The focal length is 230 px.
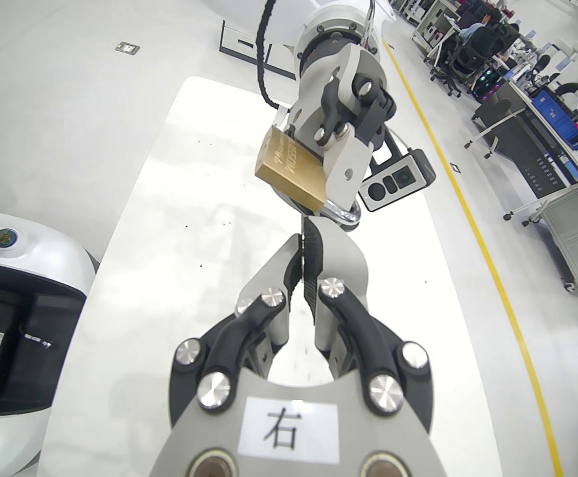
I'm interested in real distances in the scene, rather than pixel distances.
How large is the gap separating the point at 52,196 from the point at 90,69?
104.9 cm

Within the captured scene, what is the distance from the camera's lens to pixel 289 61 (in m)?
2.032

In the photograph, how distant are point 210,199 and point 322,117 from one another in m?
0.279

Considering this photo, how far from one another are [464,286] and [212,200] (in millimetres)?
1779

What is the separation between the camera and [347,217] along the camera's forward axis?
0.133 metres

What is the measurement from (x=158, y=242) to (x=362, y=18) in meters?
0.348

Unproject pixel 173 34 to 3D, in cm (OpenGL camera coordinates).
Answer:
(-102.3, 180.7, -188.1)

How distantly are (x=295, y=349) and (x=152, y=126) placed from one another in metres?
1.563

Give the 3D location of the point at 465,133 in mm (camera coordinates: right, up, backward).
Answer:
(2276, 1347, -2782)

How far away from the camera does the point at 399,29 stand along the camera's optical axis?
4327 millimetres

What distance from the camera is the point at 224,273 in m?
0.331

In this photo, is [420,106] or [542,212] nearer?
[542,212]

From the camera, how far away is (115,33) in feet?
5.432

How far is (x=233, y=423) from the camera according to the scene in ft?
0.188

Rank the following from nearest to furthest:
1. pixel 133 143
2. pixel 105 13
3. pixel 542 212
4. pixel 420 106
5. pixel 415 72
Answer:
pixel 133 143 → pixel 105 13 → pixel 542 212 → pixel 420 106 → pixel 415 72

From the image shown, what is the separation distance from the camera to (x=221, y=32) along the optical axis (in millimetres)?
2119

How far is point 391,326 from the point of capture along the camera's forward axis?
361 mm

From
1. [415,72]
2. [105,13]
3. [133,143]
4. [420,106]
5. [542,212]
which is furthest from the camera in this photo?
[415,72]

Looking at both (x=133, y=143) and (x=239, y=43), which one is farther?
(x=239, y=43)

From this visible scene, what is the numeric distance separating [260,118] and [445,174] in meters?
2.275

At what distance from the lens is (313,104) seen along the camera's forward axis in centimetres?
15.6

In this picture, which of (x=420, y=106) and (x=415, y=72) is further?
(x=415, y=72)

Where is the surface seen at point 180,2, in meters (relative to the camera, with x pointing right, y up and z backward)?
(-1.178, 2.562, -2.244)
